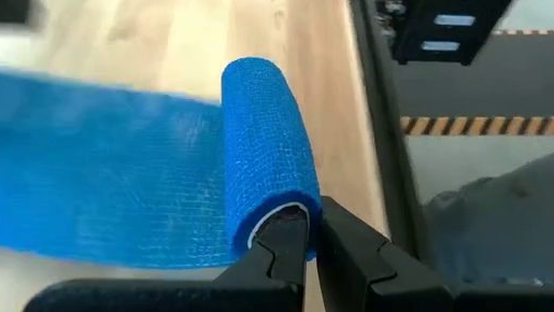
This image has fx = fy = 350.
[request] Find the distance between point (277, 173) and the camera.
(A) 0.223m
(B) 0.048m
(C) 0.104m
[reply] C
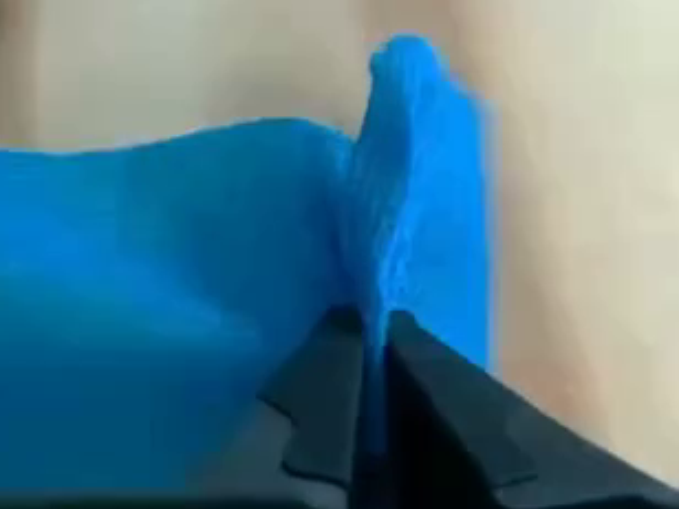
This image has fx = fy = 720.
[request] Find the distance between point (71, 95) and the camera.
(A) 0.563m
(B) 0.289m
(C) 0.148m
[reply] C
